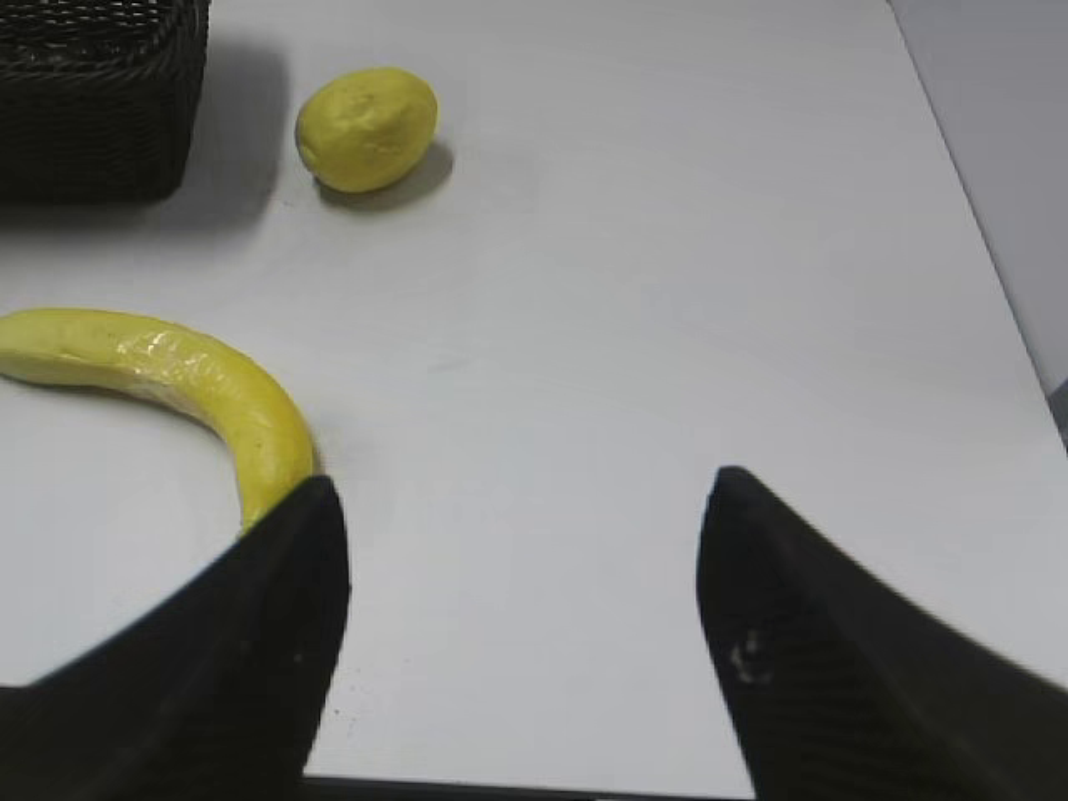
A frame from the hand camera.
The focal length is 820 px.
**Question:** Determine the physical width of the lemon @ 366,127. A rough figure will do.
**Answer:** 8 centimeters

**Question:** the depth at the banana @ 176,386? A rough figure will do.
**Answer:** 34 centimeters

